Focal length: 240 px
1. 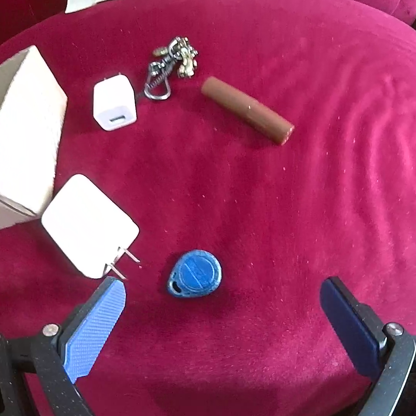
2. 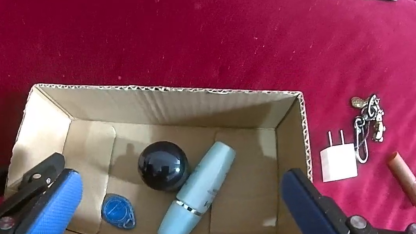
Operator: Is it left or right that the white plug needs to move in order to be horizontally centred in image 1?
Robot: Right.
